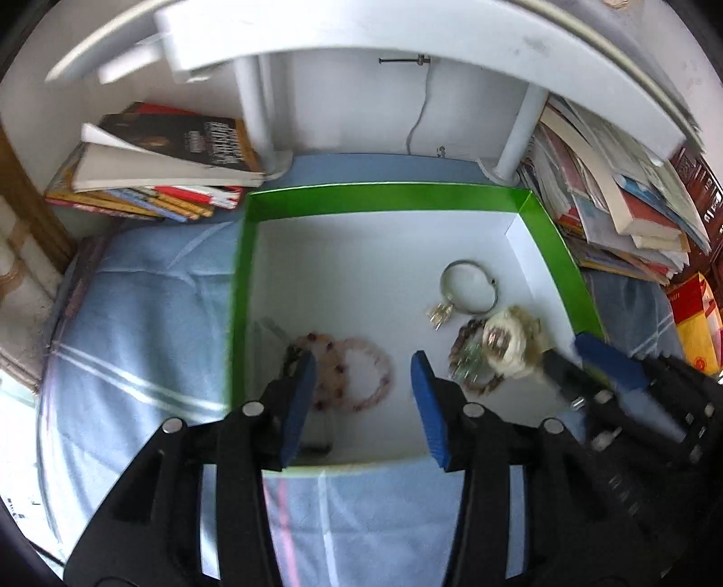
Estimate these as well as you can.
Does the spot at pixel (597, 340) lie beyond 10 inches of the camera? no
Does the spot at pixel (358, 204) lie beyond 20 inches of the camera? no
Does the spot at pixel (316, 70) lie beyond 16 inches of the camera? no
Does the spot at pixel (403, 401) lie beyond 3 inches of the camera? yes
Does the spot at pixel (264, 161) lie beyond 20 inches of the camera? no
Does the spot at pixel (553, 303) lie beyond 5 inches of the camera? yes
